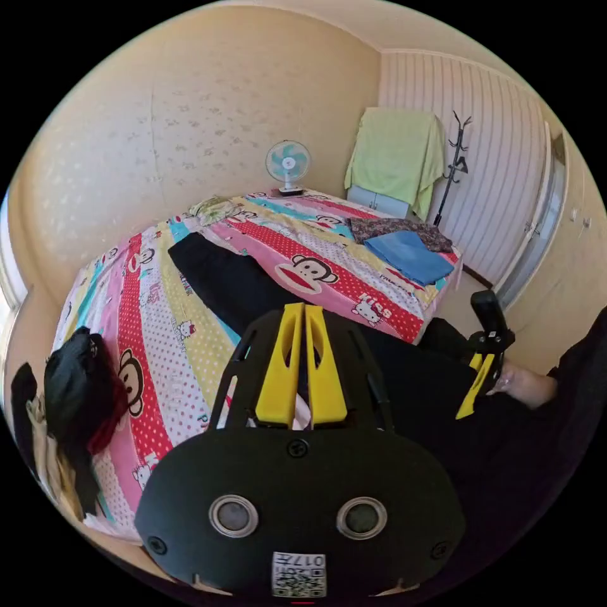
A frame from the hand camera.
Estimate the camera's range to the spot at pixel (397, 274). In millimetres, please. Around 646 mm.
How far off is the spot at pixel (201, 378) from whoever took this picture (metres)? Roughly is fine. The spot at pixel (201, 378) sits about 0.35 m away.
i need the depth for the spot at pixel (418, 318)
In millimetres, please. Maybe 494 mm.
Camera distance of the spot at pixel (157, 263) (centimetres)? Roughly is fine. Maybe 68 cm.
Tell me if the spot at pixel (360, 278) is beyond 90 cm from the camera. No
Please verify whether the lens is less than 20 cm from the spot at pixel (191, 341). No
